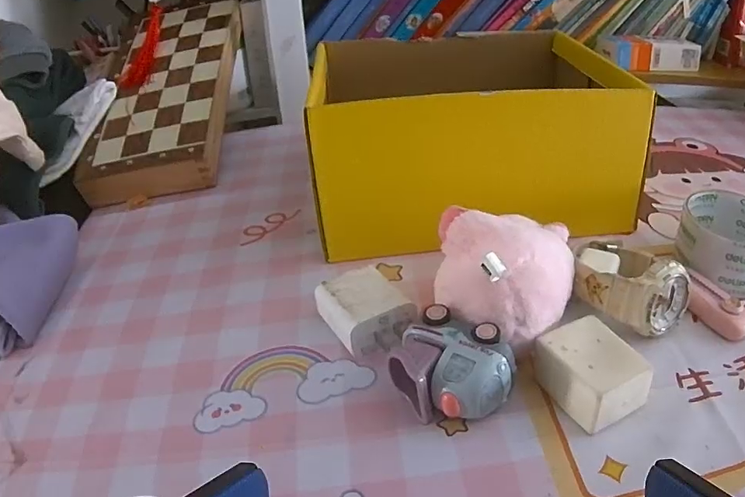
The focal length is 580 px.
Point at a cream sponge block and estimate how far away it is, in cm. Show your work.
Pixel: (593, 372)
Endpoints: (546, 332), (633, 412)
Apparent span = √((633 − 546)² + (412 − 332)²) = 118 px
Actual span ≈ 6.1 cm
Distance from the camera = focal length × actual span ÷ apparent span = 580 × 6.1 ÷ 118 = 30.0 cm
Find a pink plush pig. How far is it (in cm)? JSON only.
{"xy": [505, 273], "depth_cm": 27.2}
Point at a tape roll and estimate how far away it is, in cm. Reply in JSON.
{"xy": [728, 243], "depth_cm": 35.1}
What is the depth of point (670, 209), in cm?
46.7
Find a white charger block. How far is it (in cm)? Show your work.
Pixel: (364, 306)
Endpoints: (335, 334), (397, 283)
Apparent span = √((397 − 335)² + (334 − 283)²) = 80 px
Actual span ≈ 4.7 cm
Distance from the camera = focal length × actual span ÷ apparent span = 580 × 4.7 ÷ 80 = 34.1 cm
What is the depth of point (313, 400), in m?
0.304
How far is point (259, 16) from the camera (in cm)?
61.3
